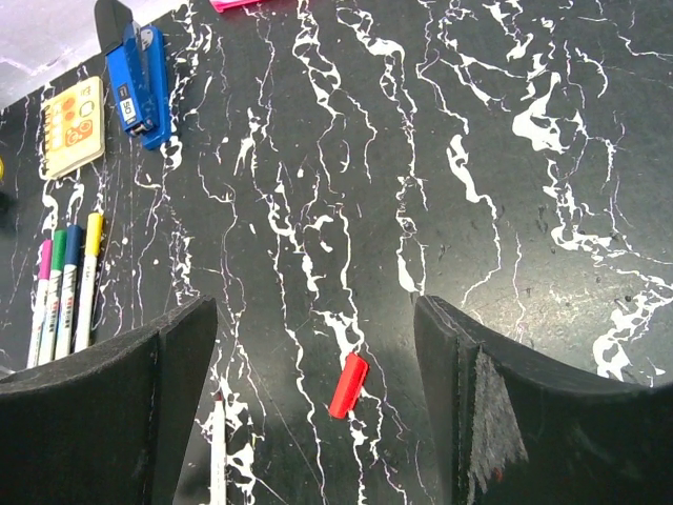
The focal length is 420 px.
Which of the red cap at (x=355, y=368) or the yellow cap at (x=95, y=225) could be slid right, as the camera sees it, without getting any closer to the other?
the red cap
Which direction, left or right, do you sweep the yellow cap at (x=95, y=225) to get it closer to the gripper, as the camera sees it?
right
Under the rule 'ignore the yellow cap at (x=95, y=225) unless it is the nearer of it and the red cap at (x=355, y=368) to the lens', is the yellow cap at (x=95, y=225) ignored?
yes
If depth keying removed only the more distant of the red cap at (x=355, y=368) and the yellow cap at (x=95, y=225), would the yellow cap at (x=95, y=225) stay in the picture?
no
